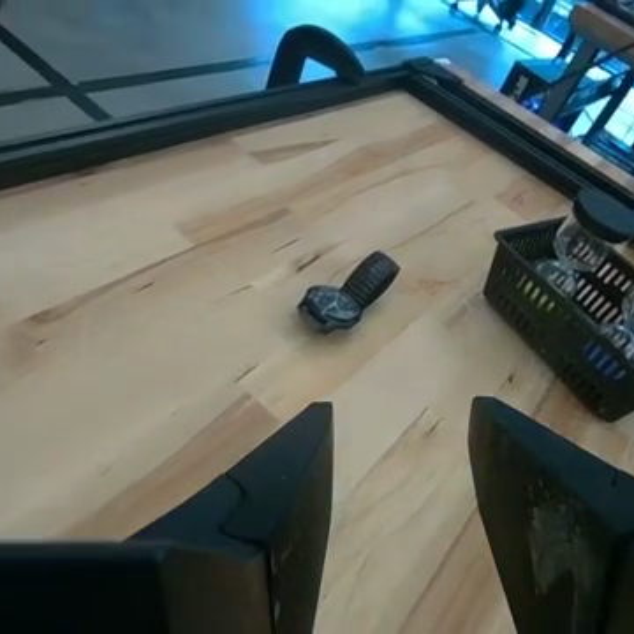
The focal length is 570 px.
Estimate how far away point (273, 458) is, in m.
0.078
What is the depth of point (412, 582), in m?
0.258
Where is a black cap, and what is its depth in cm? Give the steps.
Position in the image: (608, 219)
Edge pixels: (576, 198), (633, 236)
Span in the image = sqrt((633 - 576)^2 + (236 - 198)^2) = 69 px
True span ≈ 4.3 cm
Distance from the camera = focal length * true span / span in the image = 570 * 4.3 / 69 = 35.5 cm
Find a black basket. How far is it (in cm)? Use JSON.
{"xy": [617, 384], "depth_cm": 36.2}
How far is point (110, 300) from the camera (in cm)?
30.9
